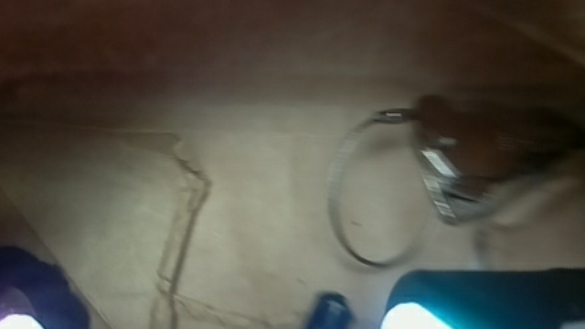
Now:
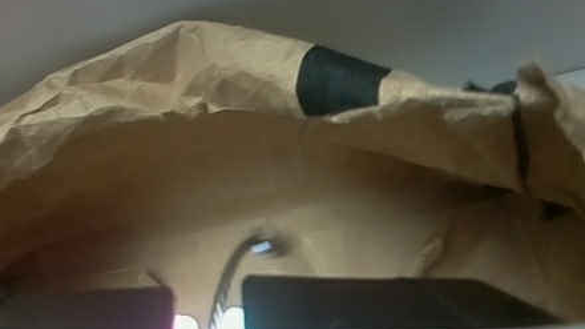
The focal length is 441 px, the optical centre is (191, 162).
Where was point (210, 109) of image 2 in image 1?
out of view
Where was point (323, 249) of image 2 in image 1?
[401, 161]
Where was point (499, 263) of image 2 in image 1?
[584, 218]
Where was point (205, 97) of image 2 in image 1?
out of view
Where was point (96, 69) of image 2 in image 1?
out of view
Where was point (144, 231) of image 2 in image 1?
[179, 88]
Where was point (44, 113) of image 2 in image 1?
out of view
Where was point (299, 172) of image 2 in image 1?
[403, 62]
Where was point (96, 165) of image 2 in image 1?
out of view
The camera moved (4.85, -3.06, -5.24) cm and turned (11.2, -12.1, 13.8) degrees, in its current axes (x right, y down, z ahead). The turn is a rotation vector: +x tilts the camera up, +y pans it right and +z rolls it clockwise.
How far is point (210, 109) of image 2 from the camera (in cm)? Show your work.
Same point in image 1: out of view, so can't triangulate
Depth ≈ 13.3 cm
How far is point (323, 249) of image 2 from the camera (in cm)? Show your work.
Same point in image 1: (401, 161)
Lens distortion: small
Corrected for the turn = (401, 161) rotated by (-11.2, 12.1, -13.8) degrees = (535, 183)
Shift in x = 535 - 323 = 212 px
Pixels from centre = 535 - 191 = 344 px
Depth = (focal length · move right - pixels from centre · move ahead) / shift = (441 · 4.85 - 344 · (-5.24)) / 212 = (2138.85 - (-1802.56)) / 212 = 3941.41 / 212 = 18.6 cm
